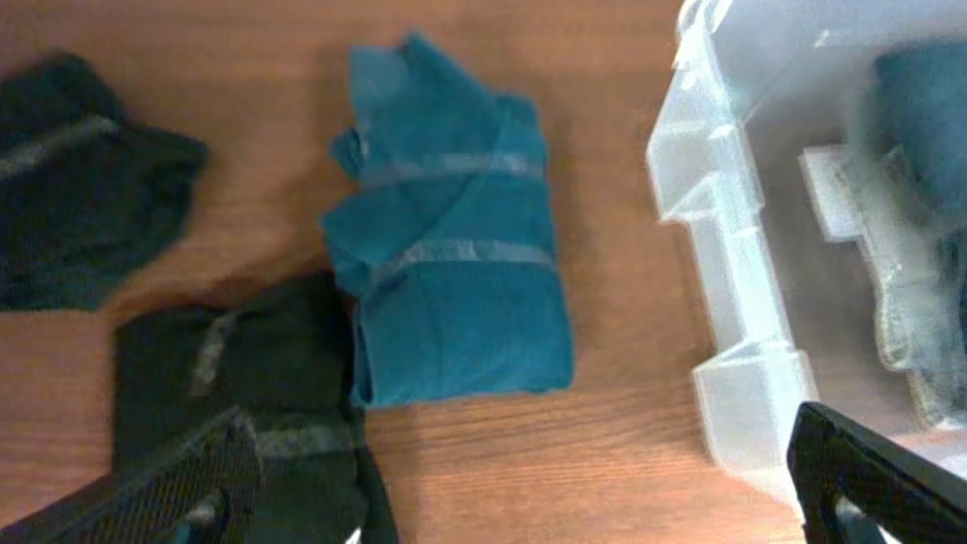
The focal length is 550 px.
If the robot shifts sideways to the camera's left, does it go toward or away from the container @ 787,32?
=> Away from
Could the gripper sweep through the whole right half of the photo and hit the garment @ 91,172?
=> No
